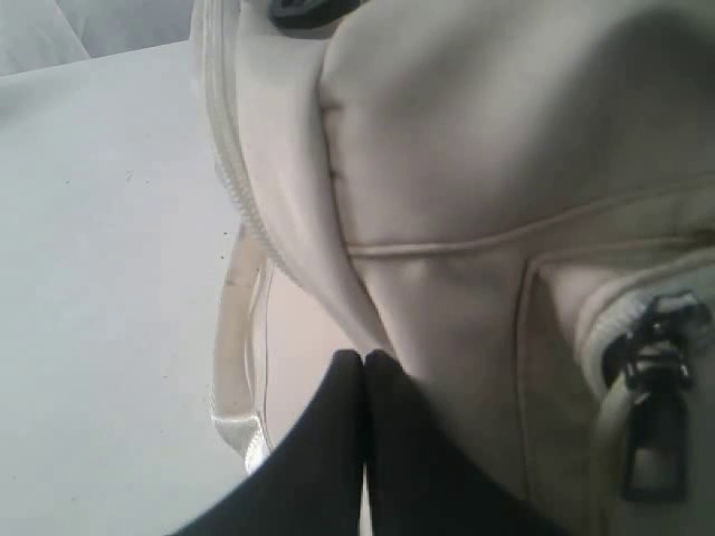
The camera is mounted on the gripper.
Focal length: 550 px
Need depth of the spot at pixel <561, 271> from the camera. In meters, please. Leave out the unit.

0.101

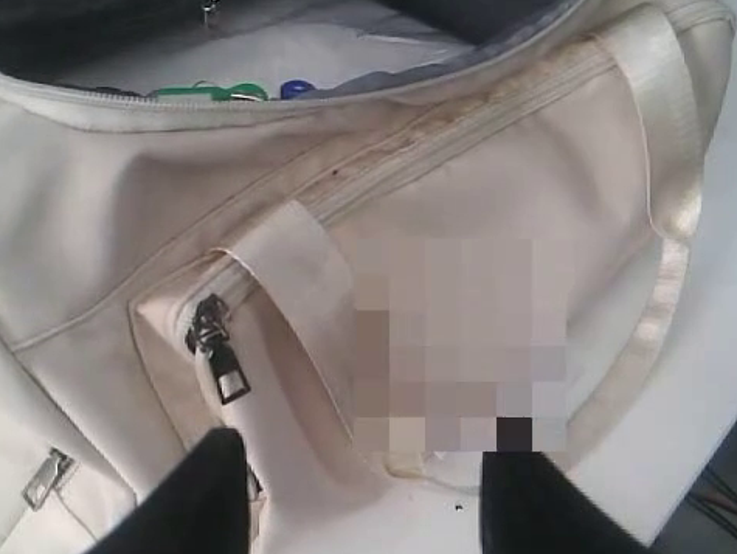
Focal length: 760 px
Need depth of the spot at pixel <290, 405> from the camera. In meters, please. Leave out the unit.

0.266

